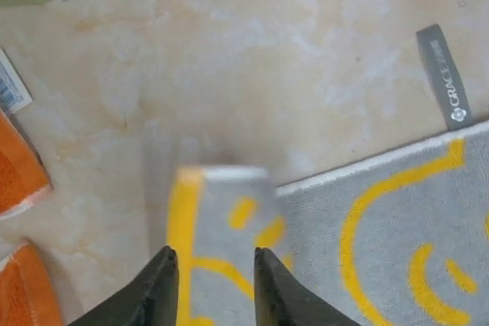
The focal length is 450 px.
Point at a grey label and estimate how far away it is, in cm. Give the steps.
Pixel: (445, 78)
Opposite edges: (425, 29), (463, 127)
Apparent size = √((463 - 425)² + (127 - 29)²) = 105 px
True size ≈ 5.9 cm
Distance from the camera = focal length · true size / apparent size = 450 · 5.9 / 105 = 25.3 cm
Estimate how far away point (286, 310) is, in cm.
9.3
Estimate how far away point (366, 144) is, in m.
0.257
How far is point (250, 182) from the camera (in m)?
0.261
